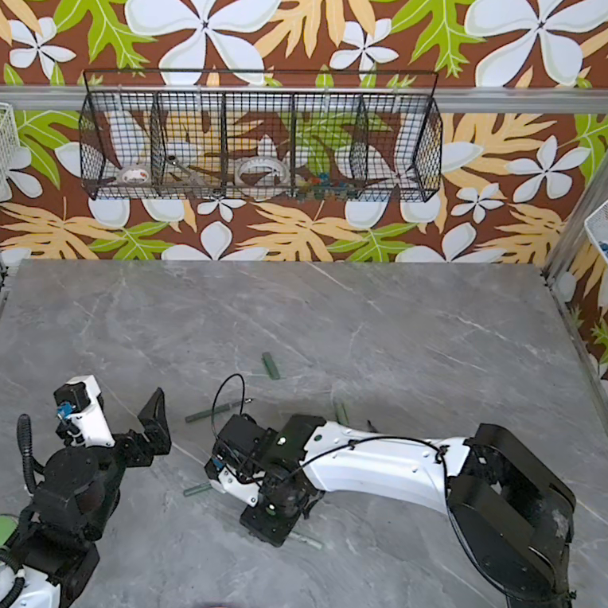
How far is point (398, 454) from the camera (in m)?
0.565
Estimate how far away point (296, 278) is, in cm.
122.4
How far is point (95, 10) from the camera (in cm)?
85.8
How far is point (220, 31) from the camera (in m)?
0.883
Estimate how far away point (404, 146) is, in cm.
99.3
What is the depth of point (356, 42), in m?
0.892
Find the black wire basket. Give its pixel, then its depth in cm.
(157, 136), 98.5 cm
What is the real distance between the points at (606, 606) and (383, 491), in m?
0.488
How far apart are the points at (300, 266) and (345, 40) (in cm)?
47.4
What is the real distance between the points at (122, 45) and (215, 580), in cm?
81.7
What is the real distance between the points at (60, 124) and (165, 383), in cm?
48.5
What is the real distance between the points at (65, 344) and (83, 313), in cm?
7.8
